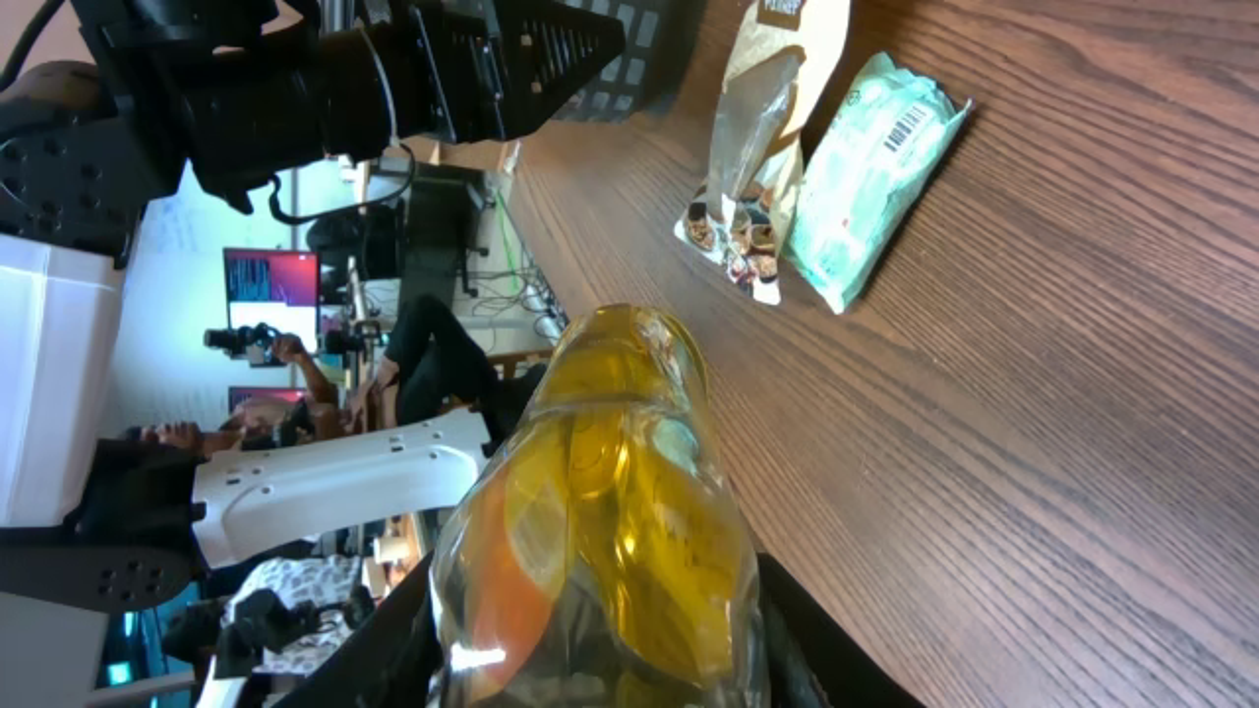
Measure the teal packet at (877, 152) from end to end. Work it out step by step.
Physical size ≈ 12.3 cm
Opposite edges: (804, 274), (922, 77)
Apparent size = √((922 - 804)² + (274 - 77)²) = 230 px
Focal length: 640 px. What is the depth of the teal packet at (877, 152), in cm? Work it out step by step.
Distance = focal length × physical size / apparent size = 640 × 12.3 / 230 = 34.2 cm
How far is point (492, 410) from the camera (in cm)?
50.1
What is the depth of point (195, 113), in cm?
27.9
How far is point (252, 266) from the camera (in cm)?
273.4
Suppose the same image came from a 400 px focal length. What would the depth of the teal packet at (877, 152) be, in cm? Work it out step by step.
Distance = focal length × physical size / apparent size = 400 × 12.3 / 230 = 21.4 cm
